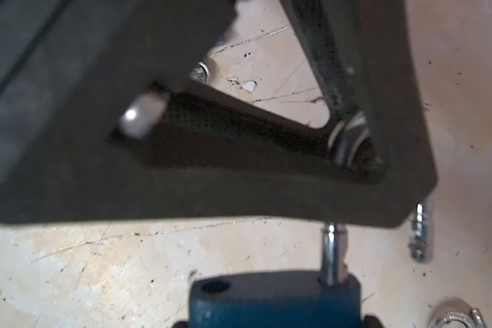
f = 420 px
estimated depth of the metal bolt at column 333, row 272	9.0 centimeters.
